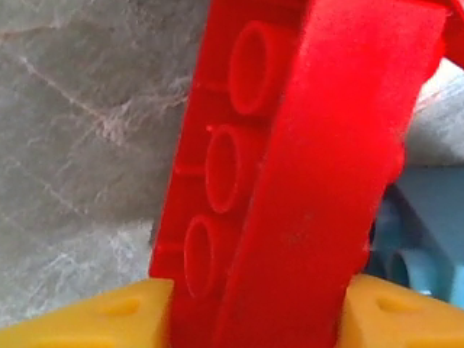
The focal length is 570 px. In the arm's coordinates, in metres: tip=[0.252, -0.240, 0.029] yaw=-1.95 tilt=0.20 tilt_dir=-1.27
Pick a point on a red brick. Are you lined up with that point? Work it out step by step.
Red brick: pixel (283, 208)
Where the gripper would land: (253, 302)
Offset right in the picture ≈ 0.002 m
Offset up in the picture ≈ 0.027 m
Picture right, in the arm's axes = (cos(yaw), sin(yaw)) = (cos(-1.95), sin(-1.95)) = (-0.370, -0.929)
Picture up, in the arm's axes = (-sin(yaw), cos(yaw)) = (0.929, -0.370)
Move = offset right * picture right + offset up * picture up = 0.002 * (-0.370, -0.929) + 0.027 * (0.929, -0.370) = (0.024, -0.012) m
New position = tip + move = (0.252, -0.240) + (0.024, -0.012) = (0.276, -0.252) m
Distance to move = sqrt(0.024^2 + (-0.012)^2) = 0.027 m
Lined up (within 0.02 m)? 0.027 >= 0.02, so no
